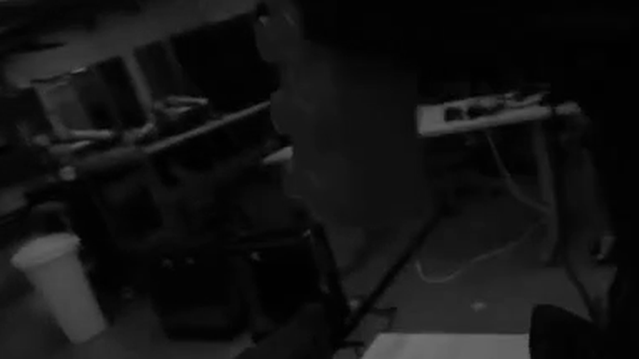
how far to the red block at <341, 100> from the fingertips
5.2 centimetres
